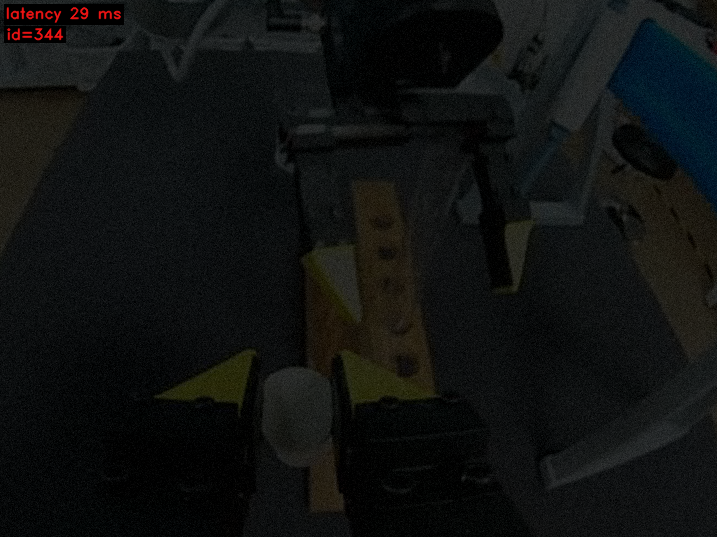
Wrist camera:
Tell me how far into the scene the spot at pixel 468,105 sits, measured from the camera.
approx. 0.240 meters
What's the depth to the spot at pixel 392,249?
approx. 0.333 meters
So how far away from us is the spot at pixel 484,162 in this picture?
approx. 0.251 meters
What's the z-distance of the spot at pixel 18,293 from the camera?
approx. 0.335 meters
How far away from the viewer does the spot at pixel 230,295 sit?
approx. 0.386 meters
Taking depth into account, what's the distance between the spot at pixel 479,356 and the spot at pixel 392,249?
approx. 0.131 meters
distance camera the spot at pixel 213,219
approx. 0.439 meters
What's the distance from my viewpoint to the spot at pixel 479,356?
approx. 0.383 meters
